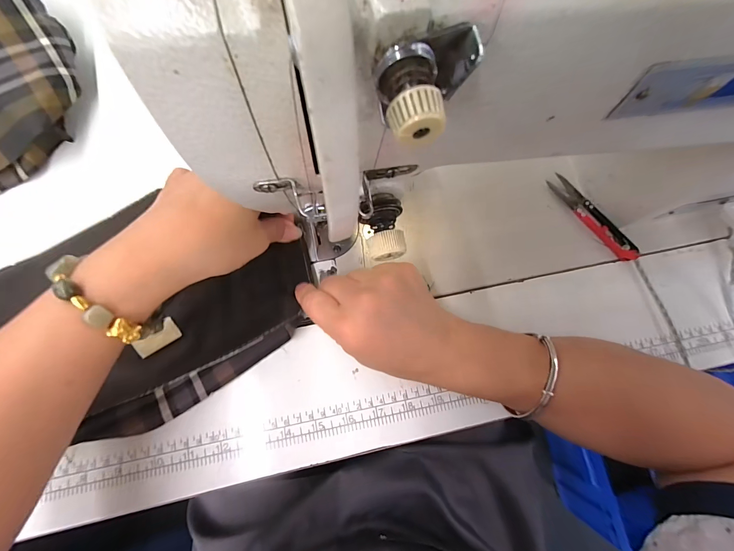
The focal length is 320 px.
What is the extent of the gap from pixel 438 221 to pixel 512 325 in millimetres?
118

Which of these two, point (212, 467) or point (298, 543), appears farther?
point (298, 543)

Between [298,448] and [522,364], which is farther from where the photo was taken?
[298,448]

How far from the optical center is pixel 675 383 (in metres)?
0.21

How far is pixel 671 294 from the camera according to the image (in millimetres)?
333

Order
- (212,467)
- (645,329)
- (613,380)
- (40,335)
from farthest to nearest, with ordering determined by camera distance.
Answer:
(645,329) > (212,467) > (613,380) > (40,335)

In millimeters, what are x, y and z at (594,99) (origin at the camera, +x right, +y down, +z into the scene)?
(88, -68, 124)

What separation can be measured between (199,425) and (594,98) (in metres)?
0.32

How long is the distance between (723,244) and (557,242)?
14.9cm

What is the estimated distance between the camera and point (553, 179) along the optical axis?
1.034 feet

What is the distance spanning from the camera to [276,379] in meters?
0.27

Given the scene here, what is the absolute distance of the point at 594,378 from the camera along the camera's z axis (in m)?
0.22

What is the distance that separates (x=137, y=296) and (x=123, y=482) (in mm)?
178

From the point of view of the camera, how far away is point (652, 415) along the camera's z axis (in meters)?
0.21

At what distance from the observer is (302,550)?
0.37 meters

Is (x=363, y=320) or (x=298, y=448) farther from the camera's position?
(x=298, y=448)

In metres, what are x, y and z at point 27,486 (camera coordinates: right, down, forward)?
(-0.181, 0.112, 0.169)

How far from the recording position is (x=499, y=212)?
312mm

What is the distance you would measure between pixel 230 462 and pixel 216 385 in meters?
0.06

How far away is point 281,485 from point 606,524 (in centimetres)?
71.2

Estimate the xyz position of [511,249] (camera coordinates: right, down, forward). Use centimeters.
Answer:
(14.0, -2.5, 30.9)

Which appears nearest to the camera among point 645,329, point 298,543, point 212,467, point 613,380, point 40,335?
point 40,335

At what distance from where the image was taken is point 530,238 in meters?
0.31
